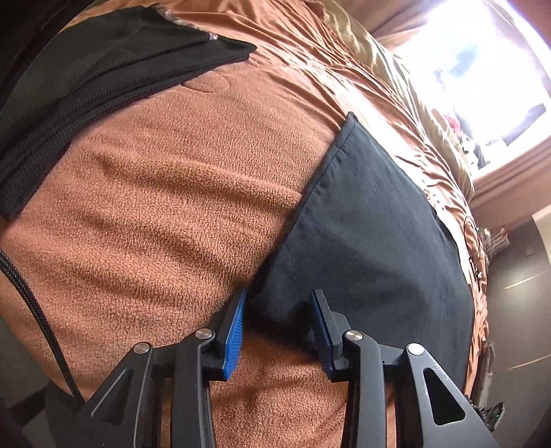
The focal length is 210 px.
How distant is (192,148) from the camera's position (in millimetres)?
128

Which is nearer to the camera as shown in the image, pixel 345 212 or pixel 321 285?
pixel 321 285

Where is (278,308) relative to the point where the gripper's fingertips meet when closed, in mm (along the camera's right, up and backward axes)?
(1, -3, 18)

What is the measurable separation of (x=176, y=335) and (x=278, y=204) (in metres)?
0.10

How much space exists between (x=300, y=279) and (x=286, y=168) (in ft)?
0.31

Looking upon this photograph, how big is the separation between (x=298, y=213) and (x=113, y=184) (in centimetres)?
12.4

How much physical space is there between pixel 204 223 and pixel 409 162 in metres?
0.53

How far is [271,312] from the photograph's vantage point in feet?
0.36

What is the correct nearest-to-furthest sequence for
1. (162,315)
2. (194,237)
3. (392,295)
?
1. (162,315)
2. (194,237)
3. (392,295)

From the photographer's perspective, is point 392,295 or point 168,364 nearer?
point 168,364

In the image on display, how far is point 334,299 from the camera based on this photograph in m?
0.14

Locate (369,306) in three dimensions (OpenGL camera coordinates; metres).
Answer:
(0.074, -0.054, -0.152)

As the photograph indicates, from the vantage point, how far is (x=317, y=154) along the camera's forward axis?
197mm

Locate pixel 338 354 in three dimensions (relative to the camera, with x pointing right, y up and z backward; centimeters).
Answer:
(2.3, -4.3, -6.9)

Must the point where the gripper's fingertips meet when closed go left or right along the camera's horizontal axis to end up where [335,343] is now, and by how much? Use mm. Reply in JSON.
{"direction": "right", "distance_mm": 23}

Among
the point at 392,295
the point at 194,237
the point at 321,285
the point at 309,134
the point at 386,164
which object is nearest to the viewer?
the point at 194,237

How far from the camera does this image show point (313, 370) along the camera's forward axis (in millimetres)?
111

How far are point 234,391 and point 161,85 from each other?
22.1 cm

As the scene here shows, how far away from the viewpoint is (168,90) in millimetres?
135

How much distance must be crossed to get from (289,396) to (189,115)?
0.21 m

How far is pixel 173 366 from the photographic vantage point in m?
0.06

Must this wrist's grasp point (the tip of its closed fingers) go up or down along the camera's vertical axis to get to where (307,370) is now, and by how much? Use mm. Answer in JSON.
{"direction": "down", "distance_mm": 44}

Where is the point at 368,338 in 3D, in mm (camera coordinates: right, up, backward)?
(36, -39, -71)

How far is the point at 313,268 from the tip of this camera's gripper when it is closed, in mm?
29

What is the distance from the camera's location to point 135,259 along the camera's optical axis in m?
0.09

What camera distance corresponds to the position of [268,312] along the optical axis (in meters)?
0.11
